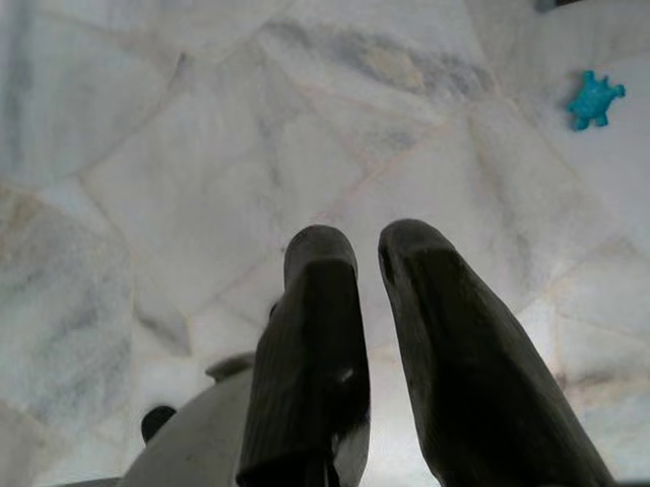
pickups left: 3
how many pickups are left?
3 pickups
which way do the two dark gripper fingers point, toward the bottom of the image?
No, their tips point toward the top of the image.
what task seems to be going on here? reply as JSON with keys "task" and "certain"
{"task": "possibly picking up the small turquoise item from the floor", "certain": false}
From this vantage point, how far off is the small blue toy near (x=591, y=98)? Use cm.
61.4 centimetres
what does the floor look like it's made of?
It looks like irregular pieces of polished marble or similar stone.
